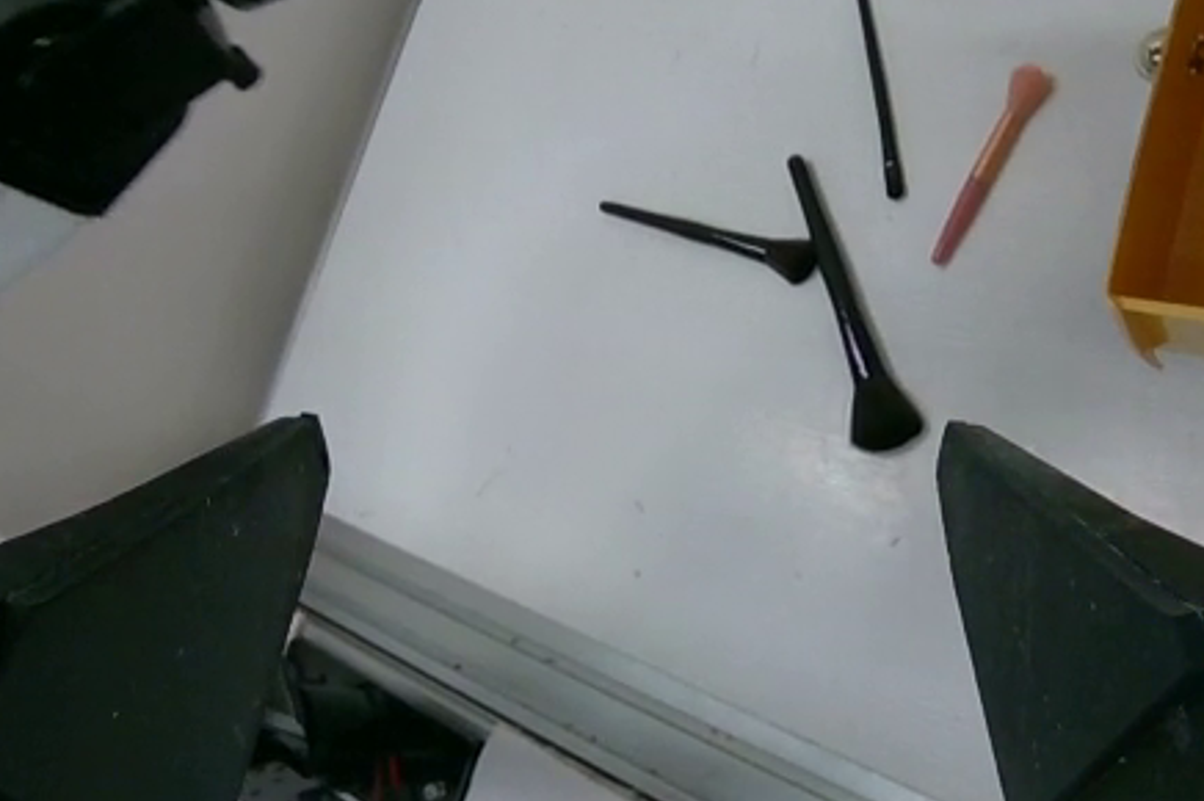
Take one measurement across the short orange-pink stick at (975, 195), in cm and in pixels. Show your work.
Physical size ≈ 11.9 cm
Endpoints: (940, 266), (1040, 66)
Size in pixels = √((1040 − 940)² + (266 − 66)²) = 224 px
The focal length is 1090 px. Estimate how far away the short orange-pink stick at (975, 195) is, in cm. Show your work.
Depth = focal length × physical size / size in pixels = 1090 × 11.9 / 224 = 57.9 cm
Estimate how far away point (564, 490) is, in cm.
68.7
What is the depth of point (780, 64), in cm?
68.8
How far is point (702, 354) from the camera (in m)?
0.657
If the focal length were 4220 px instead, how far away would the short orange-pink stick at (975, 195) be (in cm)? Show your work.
Depth = focal length × physical size / size in pixels = 4220 × 11.9 / 224 = 224.2 cm
